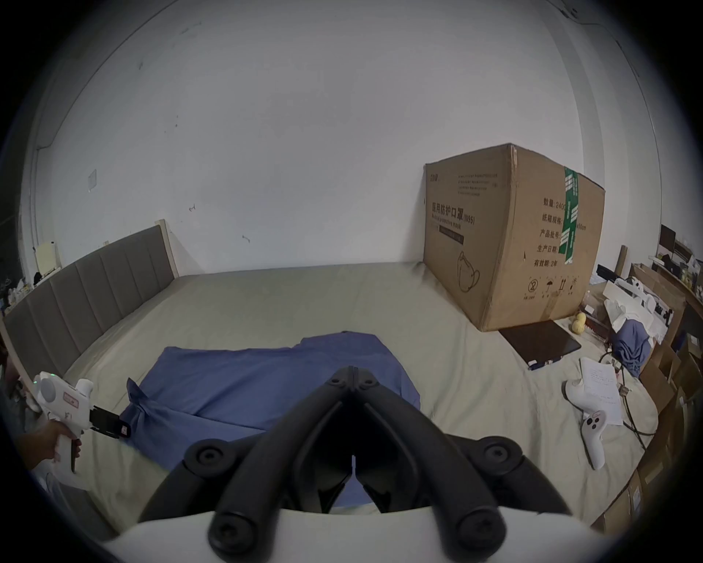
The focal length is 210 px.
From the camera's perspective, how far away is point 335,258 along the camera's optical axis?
1056 millimetres

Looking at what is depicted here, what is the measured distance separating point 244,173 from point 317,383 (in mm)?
998

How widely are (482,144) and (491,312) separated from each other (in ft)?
2.990

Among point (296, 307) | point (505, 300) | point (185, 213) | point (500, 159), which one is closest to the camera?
point (500, 159)

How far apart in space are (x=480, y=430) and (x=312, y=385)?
33.2 centimetres

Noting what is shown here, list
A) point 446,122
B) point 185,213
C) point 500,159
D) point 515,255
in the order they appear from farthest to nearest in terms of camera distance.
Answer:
1. point 185,213
2. point 446,122
3. point 515,255
4. point 500,159

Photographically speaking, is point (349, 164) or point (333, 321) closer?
point (333, 321)

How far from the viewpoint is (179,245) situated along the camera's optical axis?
0.992 metres

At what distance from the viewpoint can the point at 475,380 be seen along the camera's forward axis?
0.358 m

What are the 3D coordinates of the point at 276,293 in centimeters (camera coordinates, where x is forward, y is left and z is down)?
(77.1, 28.9, 4.6)

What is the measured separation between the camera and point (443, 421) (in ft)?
0.945

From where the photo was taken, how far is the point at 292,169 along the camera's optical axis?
870 millimetres

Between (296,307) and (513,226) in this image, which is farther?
(296,307)

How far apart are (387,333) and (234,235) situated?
0.935 m

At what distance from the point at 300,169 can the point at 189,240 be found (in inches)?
31.12

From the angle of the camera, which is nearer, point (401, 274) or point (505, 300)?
point (505, 300)

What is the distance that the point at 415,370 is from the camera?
1.346 feet

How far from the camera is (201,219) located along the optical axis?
3.093 feet

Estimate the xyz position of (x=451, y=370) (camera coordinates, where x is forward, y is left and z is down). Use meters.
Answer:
(0.395, -0.218, 0.192)

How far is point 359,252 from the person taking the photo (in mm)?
1045

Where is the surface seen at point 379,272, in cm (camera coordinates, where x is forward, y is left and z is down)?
(92.3, -12.8, -4.2)

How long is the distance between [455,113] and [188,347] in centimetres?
145.6

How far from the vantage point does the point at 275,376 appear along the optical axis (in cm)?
40.5
